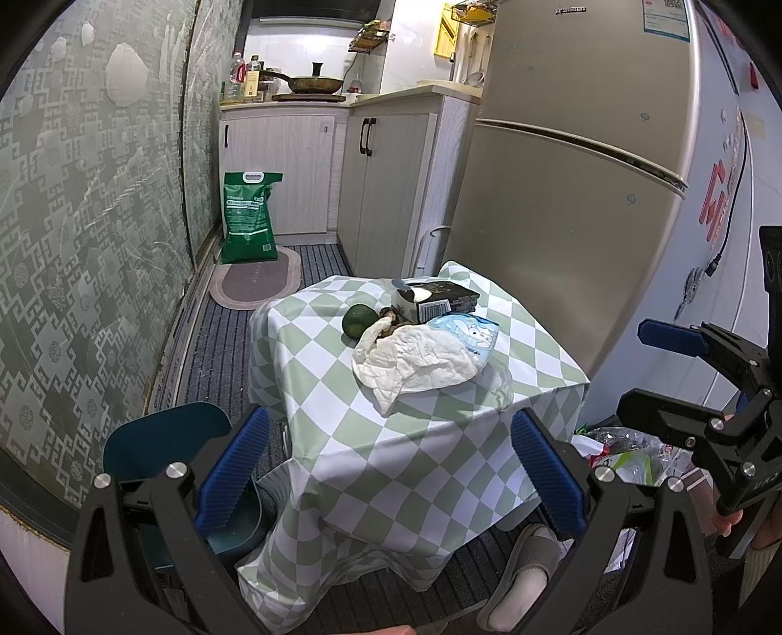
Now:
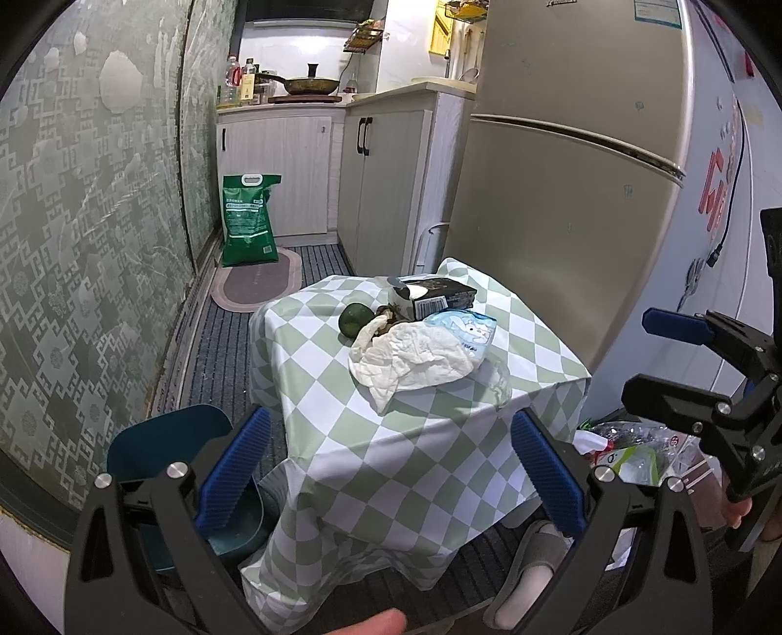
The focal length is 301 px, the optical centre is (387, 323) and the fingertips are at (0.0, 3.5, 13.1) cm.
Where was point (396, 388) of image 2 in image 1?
[400, 390]
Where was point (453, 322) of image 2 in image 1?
[457, 326]
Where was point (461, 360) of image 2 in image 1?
[465, 363]
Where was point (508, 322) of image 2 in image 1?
[509, 326]
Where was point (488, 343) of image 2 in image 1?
[490, 347]
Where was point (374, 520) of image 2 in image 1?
[375, 521]
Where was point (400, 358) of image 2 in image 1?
[404, 361]
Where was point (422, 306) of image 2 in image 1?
[426, 309]
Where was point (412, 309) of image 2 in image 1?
[415, 312]
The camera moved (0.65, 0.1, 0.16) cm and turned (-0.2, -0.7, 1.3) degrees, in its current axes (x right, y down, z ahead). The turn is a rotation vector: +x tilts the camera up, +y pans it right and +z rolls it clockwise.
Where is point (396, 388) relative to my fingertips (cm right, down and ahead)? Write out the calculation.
In image 1: (400, 390)
Lens distortion: small
With the camera's turn undone = (400, 390) rotated by (0.2, 0.7, -1.3) degrees = (405, 389)
Parallax in x = 405 - 396 = 9 px, too small to triangulate
Depth ≈ 20.7 cm
Right of the camera = (x - centre x) · depth / focal length = (396 - 387) · 20.7 / 301 = 0.6 cm
Down from the camera = (y - centre y) · depth / focal length = (388 - 323) · 20.7 / 301 = 4.5 cm
Offset = (right, down, depth) - fingertips = (0.6, 4.5, 20.7) - (0.0, 3.5, 13.1) = (0.6, 1.0, 7.6) cm
Would closing now pinch that exact spot? no
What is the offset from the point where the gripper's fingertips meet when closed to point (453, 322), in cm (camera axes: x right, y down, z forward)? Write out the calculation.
In image 1: (457, 326)
Lens distortion: small
With the camera's turn undone = (457, 326) rotated by (0.2, 0.7, -1.3) degrees = (461, 323)
Parallax in x = 461 - 453 = 8 px, too small to triangulate
Depth ≈ 23.9 cm
Right of the camera = (x - centre x) · depth / focal length = (453 - 387) · 23.9 / 301 = 5.2 cm
Down from the camera = (y - centre y) · depth / focal length = (322 - 323) · 23.9 / 301 = -0.1 cm
Offset = (right, down, depth) - fingertips = (5.2, -0.1, 23.9) - (0.0, 3.5, 13.1) = (5.2, -3.6, 10.8) cm
Would closing now pinch that exact spot? no
